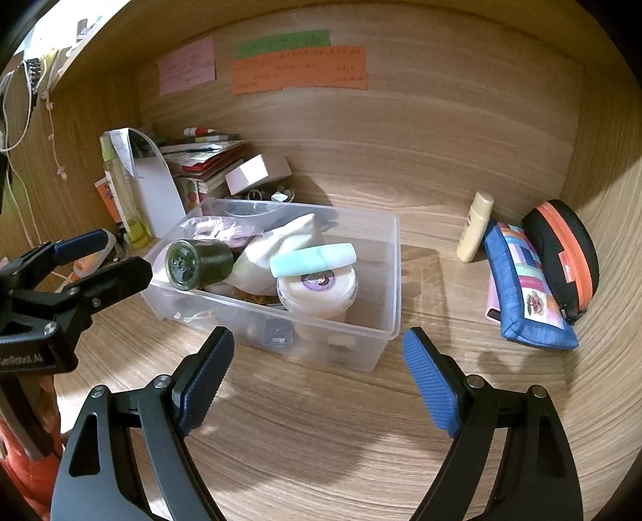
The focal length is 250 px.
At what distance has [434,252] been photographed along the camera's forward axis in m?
0.326

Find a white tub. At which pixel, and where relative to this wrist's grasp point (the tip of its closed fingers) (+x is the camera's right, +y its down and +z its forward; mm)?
(317, 291), offset (-1, -17, 67)

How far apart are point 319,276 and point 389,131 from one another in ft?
0.721

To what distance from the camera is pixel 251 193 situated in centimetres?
32.9

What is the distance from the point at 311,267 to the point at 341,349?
0.225 feet

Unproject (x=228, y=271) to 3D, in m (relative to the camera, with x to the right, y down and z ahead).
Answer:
(-0.077, 0.004, 0.206)

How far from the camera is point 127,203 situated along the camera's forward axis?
0.312 meters

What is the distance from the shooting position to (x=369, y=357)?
184mm

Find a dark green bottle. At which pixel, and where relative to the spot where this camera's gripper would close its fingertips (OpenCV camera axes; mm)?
[199,263], offset (-88, -39, 39)

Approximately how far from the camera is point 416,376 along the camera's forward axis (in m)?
0.093

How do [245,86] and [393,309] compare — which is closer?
[393,309]

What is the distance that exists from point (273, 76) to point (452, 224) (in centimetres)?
33.9

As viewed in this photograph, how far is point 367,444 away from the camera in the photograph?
15.5 centimetres

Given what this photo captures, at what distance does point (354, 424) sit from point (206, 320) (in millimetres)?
162

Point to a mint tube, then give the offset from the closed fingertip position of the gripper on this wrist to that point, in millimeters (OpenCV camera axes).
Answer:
(313,259), offset (-4, -42, 68)

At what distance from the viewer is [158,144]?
347mm

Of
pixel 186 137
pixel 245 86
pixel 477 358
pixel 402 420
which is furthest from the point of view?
pixel 186 137

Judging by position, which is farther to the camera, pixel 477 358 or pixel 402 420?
pixel 477 358

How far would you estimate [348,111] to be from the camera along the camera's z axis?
0.916ft

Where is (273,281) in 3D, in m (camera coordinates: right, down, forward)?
(-0.042, 0.014, 0.232)
